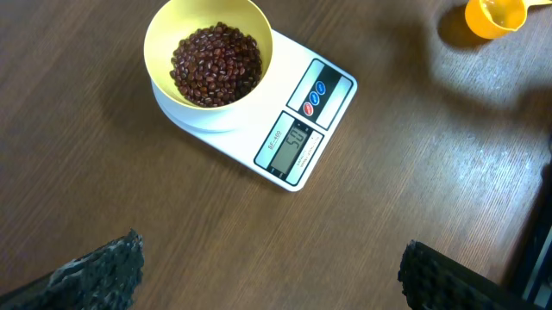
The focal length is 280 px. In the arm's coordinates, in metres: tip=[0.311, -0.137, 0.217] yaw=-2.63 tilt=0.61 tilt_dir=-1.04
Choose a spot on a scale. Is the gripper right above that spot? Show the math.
Scale: at (272, 136)
Spot straight below the gripper: (277, 215)
Error right in the image ~ -0.005 m
Error up in the image ~ 0.088 m
Image right, in the arm's axes = (cos(yaw), sin(yaw)) = (cos(-2.63), sin(-2.63)) = (-0.872, -0.490)
Image up, in the arm's axes = (-sin(yaw), cos(yaw)) = (0.490, -0.872)
Move = error right * image right + error up * image up = -0.005 * (-0.872, -0.490) + 0.088 * (0.490, -0.872) = (0.047, -0.074) m
Goal = tip + move = (0.311, -0.137) + (0.047, -0.074) = (0.358, -0.211) m
Length of the move = sqrt(0.047**2 + (-0.074)**2) = 0.088 m
Lined up (within 0.02 m)? 0.088 >= 0.02, so no
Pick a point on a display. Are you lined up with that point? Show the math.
Display: at (282, 162)
Spot straight below the gripper: (277, 215)
Error right in the image ~ 0.006 m
Error up in the image ~ 0.059 m
Image right, in the arm's axes = (cos(yaw), sin(yaw)) = (cos(-2.63), sin(-2.63)) = (-0.872, -0.490)
Image up, in the arm's axes = (-sin(yaw), cos(yaw)) = (0.490, -0.872)
Move = error right * image right + error up * image up = 0.006 * (-0.872, -0.490) + 0.059 * (0.490, -0.872) = (0.024, -0.054) m
Goal = tip + move = (0.311, -0.137) + (0.024, -0.054) = (0.335, -0.191) m
Length of the move = sqrt(0.024**2 + (-0.054)**2) = 0.059 m
Lined up (within 0.02 m)? 0.059 >= 0.02, so no
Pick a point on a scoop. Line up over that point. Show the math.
Scoop: at (495, 16)
Spot straight below the gripper: (277, 215)
Error right in the image ~ 0.275 m
Error up in the image ~ 0.249 m
Image right, in the arm's axes = (cos(yaw), sin(yaw)) = (cos(-2.63), sin(-2.63)) = (-0.872, -0.490)
Image up, in the arm's axes = (-sin(yaw), cos(yaw)) = (0.490, -0.872)
Move = error right * image right + error up * image up = 0.275 * (-0.872, -0.490) + 0.249 * (0.490, -0.872) = (-0.118, -0.352) m
Goal = tip + move = (0.311, -0.137) + (-0.118, -0.352) = (0.193, -0.489) m
Length of the move = sqrt((-0.118)**2 + (-0.352)**2) = 0.371 m
Already lined up (within 0.02 m)? 0.371 >= 0.02, so no
